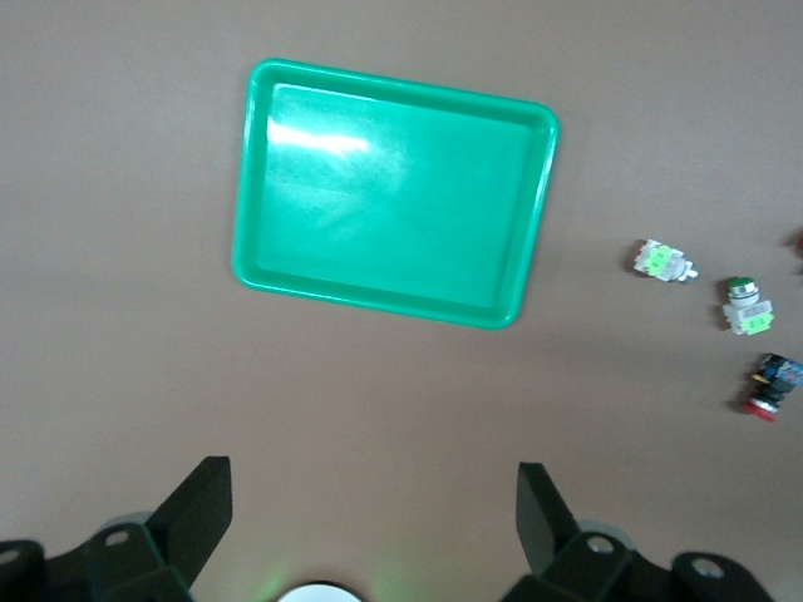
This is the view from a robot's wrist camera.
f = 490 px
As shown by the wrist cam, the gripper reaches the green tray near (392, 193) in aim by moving up.
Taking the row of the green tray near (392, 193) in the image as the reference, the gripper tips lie below it.
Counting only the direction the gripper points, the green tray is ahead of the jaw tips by 41 cm.
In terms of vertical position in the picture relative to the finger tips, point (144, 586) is further down.
